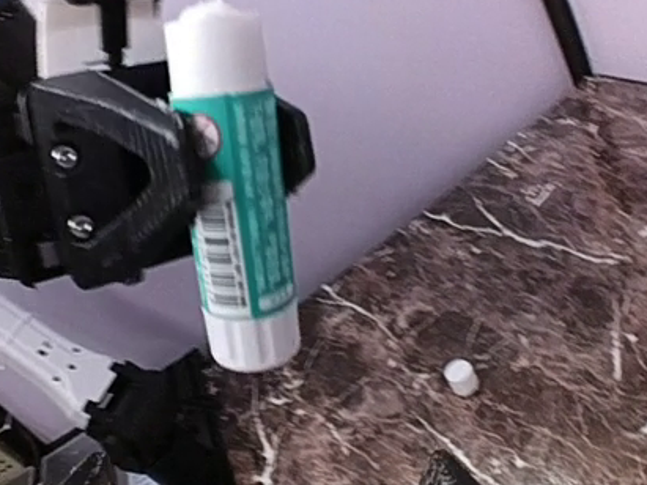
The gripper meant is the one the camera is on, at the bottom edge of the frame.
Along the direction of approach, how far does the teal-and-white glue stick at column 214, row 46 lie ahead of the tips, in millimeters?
About 49 millimeters along the axis.
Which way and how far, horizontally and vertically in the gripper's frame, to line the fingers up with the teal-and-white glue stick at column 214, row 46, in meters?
It's 0.011 meters to the left and 0.071 meters up in the gripper's frame.
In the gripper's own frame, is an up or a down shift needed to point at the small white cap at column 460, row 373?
For pointing at the small white cap at column 460, row 373, the required vertical shift in the tool frame is down.
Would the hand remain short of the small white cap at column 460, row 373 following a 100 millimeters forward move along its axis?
yes
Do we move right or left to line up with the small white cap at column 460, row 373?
It's right for the small white cap at column 460, row 373.
